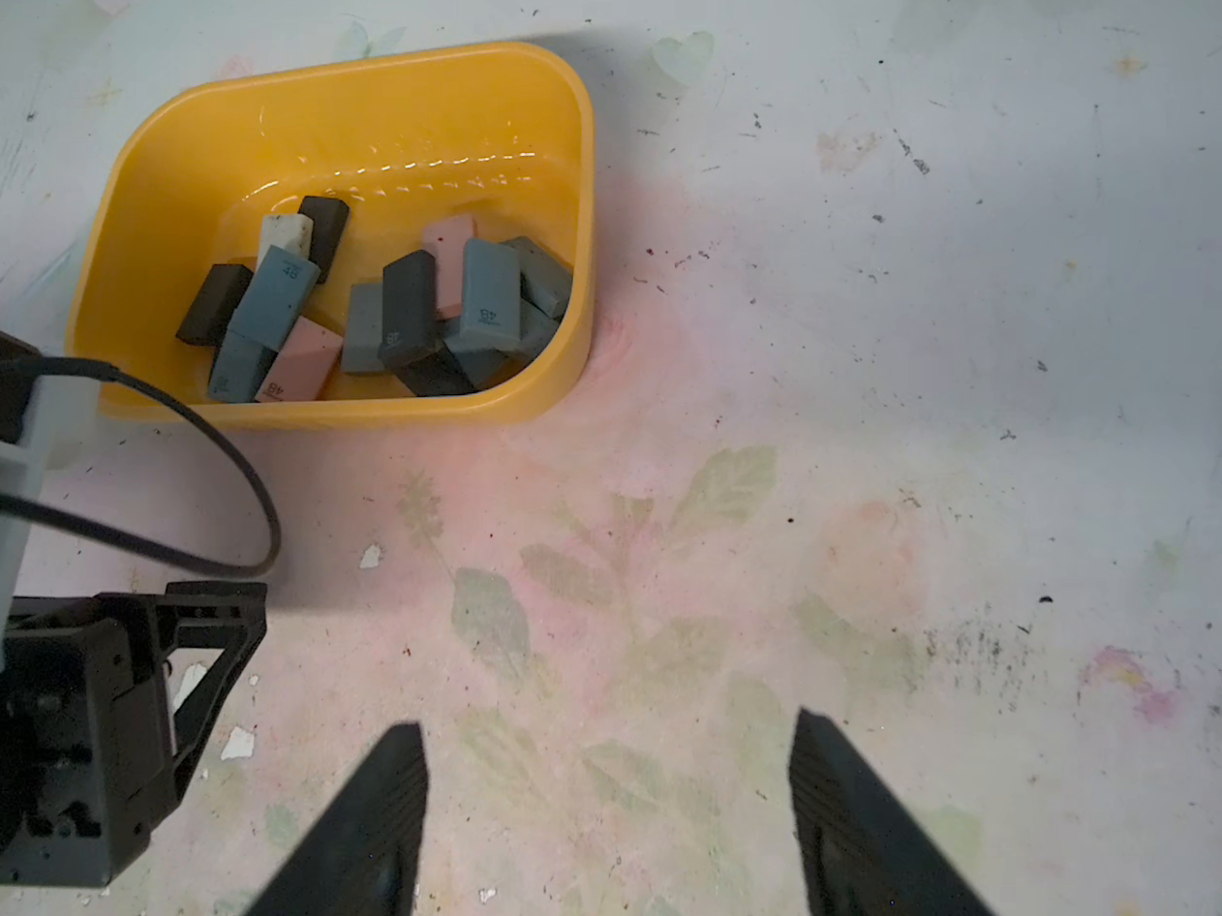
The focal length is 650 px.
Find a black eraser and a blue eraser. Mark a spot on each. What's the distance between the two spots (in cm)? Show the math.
Black eraser: pixel (204, 325), depth ≈ 34.5 cm
Blue eraser: pixel (365, 293), depth ≈ 33.6 cm
Gap across the image ≈ 8.9 cm
Depth gap = 34.5 − 33.6 = 0.9 cm
Straight-line distance = √(gap across the image² + depth gap²) = √(8.9² + 0.9²) = 8.9 cm
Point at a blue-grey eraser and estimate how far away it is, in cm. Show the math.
Pixel: (268, 310)
Edges: (251, 341), (295, 257)
Apparent span = √((295 − 251)² + (341 − 257)²) = 95 px
Physical span ≈ 4.5 cm
Depth = focal length × physical span / apparent span = 650 × 4.5 / 95 = 30.8 cm
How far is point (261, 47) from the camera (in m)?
0.433
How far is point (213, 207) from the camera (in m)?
0.371
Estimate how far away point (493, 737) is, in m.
0.275
